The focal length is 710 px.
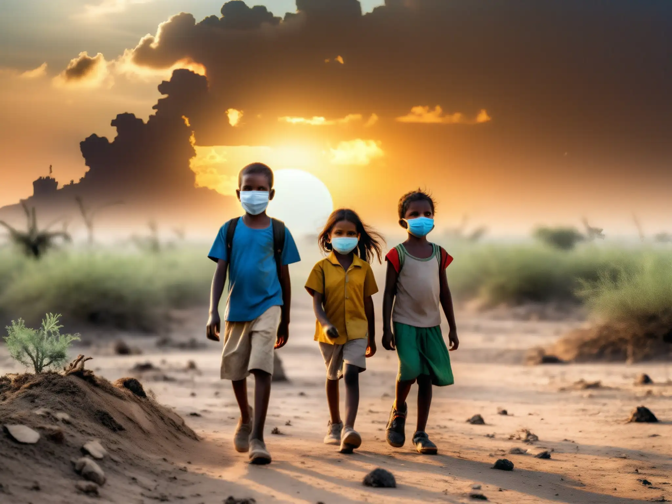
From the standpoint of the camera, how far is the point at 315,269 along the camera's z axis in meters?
6.07

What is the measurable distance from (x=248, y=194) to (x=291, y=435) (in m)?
2.63

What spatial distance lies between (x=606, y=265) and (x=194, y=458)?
50.7ft

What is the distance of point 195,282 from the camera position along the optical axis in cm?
2456

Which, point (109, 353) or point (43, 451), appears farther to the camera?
point (109, 353)

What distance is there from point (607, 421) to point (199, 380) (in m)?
6.01

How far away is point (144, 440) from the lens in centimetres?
559

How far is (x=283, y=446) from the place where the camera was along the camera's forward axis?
615 centimetres

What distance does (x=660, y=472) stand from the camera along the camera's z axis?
6.22m

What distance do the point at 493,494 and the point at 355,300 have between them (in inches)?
74.9

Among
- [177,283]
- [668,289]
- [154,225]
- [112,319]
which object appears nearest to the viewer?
[668,289]

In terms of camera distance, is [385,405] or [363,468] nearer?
[363,468]

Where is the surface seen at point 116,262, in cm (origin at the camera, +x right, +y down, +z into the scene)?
(-698, 35, 2273)

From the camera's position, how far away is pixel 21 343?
6.20m

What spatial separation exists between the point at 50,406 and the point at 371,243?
293 centimetres

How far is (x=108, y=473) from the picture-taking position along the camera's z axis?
15.3ft

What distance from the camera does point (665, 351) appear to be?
43.6ft

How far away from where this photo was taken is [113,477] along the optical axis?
15.1 feet

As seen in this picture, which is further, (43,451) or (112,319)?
(112,319)

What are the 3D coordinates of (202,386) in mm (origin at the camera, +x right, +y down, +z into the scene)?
(-1972, 1992, 10594)

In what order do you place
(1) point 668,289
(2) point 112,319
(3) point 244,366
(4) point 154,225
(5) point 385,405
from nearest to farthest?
(3) point 244,366 < (5) point 385,405 < (1) point 668,289 < (2) point 112,319 < (4) point 154,225

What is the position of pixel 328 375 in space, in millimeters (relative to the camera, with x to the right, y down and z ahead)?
(-60, 1057, 6098)

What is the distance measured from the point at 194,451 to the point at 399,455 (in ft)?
5.56
